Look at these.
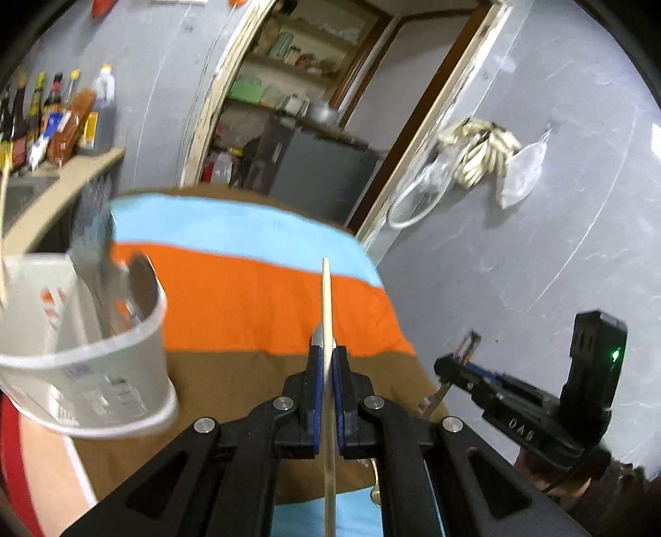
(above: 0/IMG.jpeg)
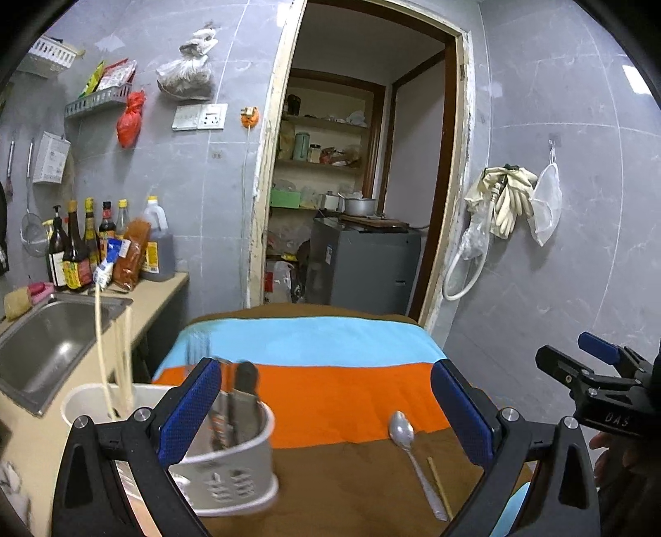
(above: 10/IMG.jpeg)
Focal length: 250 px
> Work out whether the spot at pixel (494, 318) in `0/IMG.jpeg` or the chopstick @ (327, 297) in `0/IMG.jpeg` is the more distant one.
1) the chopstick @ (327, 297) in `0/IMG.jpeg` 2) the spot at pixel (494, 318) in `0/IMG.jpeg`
2
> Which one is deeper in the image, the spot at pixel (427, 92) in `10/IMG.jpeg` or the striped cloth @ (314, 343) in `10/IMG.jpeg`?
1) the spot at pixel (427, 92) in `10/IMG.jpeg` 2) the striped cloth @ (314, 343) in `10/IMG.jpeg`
1
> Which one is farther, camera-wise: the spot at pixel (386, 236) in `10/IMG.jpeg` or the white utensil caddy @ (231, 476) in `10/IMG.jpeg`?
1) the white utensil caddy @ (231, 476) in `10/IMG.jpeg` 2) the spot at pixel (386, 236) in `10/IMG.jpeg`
2
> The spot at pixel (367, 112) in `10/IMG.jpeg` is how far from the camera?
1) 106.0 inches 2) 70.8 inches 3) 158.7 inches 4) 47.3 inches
2
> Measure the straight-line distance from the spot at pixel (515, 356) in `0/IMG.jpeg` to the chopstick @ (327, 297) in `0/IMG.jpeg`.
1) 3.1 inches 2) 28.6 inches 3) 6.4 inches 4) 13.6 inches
2
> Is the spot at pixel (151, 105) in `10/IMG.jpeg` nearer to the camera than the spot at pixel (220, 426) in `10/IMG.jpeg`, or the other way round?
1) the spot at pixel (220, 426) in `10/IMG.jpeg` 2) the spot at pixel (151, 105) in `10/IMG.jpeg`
1
